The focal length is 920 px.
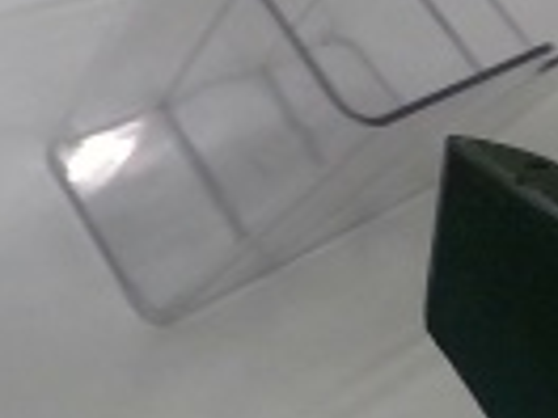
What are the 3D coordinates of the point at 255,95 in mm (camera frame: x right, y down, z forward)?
(-5, -22, 179)

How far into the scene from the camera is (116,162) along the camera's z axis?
0.782 ft

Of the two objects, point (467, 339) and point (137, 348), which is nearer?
point (467, 339)

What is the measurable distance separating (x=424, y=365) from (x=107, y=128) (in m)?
0.12

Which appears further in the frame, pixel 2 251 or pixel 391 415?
pixel 391 415

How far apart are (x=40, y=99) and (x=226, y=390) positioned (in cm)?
9.6

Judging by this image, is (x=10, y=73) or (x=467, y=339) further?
(x=10, y=73)

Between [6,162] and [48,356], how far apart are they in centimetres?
5.5

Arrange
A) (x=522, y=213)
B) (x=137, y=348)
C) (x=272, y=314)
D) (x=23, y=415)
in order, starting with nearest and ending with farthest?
1. (x=522, y=213)
2. (x=23, y=415)
3. (x=137, y=348)
4. (x=272, y=314)

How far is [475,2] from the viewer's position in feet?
0.85

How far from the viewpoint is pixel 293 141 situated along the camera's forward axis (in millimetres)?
176

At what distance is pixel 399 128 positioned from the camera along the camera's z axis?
17.3 cm

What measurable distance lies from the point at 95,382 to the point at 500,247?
150 millimetres

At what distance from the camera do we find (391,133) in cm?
17.1

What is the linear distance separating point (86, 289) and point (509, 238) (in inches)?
6.23

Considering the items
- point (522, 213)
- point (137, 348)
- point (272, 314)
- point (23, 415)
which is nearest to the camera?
point (522, 213)

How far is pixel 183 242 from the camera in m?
0.25

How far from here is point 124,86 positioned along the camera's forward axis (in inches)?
8.48

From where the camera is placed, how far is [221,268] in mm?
213

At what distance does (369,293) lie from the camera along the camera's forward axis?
27.9 cm

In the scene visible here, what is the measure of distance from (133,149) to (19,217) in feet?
0.12

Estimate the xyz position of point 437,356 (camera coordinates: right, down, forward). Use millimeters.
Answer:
(45, 43, 280)

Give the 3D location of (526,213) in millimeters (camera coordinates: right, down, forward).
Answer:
(23, 0, 93)
